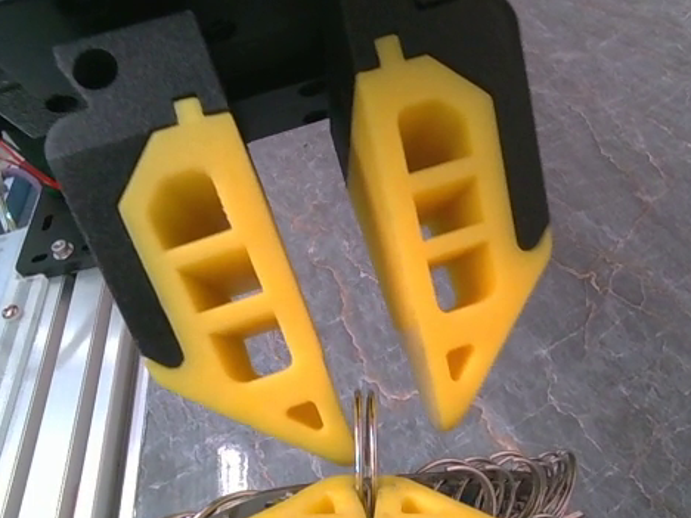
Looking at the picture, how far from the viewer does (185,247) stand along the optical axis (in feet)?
0.290

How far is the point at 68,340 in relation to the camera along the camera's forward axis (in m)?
0.349

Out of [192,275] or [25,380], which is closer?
[192,275]

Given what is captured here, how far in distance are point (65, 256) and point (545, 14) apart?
0.407 m

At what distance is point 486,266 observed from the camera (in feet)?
0.320

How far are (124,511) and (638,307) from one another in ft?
0.873

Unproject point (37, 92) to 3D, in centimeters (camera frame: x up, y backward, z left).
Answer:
(2.8, -10.0, 5.1)

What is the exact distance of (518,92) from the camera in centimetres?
9.1

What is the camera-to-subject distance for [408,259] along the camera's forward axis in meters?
0.093

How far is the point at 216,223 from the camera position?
0.102 meters

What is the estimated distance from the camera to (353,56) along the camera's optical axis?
87 millimetres

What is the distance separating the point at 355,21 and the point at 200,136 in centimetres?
2.8

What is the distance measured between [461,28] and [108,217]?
0.196 ft

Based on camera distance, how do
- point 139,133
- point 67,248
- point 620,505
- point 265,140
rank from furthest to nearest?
point 265,140 > point 67,248 > point 620,505 > point 139,133

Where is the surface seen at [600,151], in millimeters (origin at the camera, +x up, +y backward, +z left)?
(67, -354, -159)

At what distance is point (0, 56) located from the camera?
9.0 cm

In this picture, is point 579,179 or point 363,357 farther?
point 579,179

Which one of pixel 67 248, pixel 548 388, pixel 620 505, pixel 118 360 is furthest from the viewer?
pixel 67 248

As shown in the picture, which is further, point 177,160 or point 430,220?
point 430,220

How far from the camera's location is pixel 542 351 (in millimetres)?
273

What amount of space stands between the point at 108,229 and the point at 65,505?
25.0cm

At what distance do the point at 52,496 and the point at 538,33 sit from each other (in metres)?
0.452

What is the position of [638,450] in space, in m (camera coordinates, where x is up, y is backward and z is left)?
(-0.081, -0.233, -0.124)
